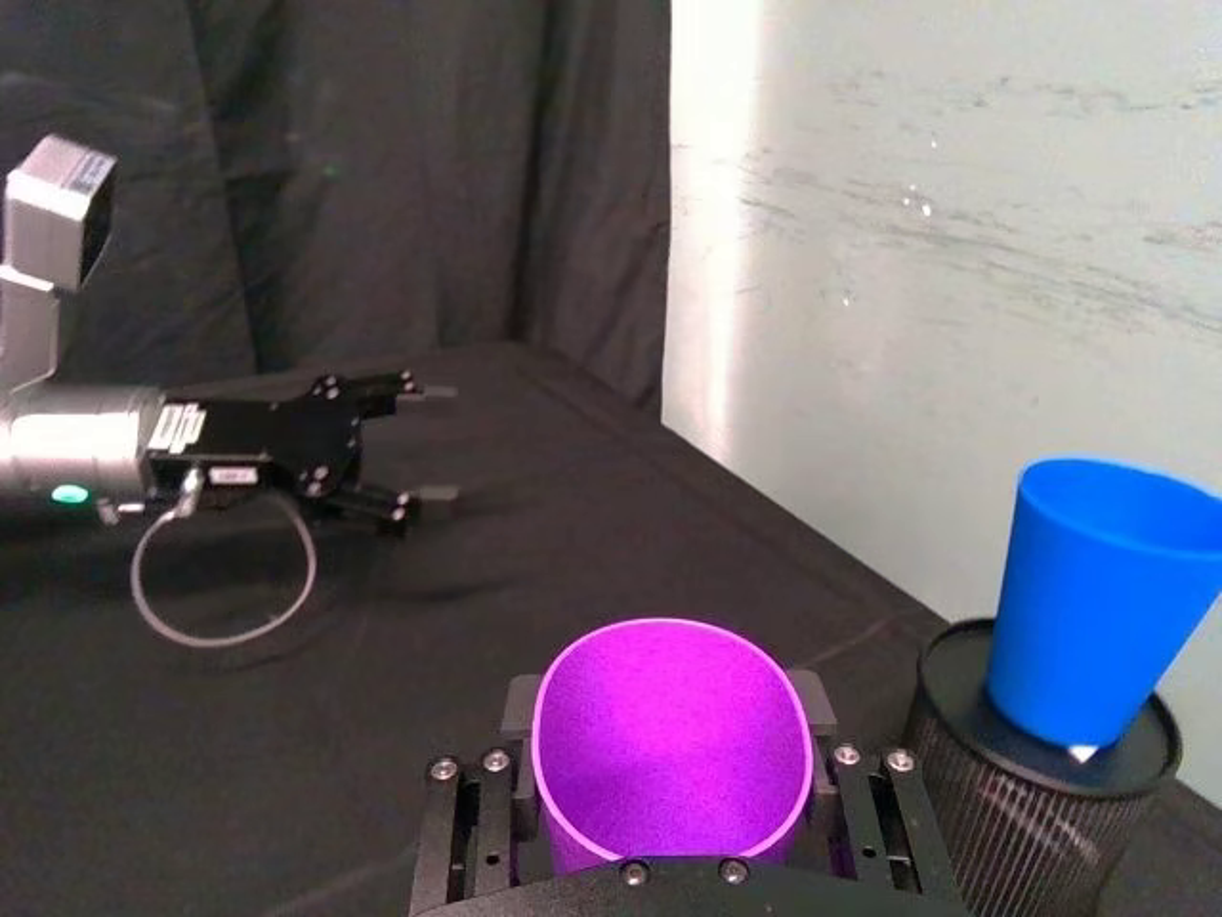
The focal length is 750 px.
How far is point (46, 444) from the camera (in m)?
0.35
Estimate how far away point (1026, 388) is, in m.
0.67
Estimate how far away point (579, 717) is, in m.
0.16
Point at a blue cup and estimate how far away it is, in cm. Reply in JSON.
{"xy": [1114, 562], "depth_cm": 21.2}
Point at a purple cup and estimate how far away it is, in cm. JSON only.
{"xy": [673, 749], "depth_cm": 16.7}
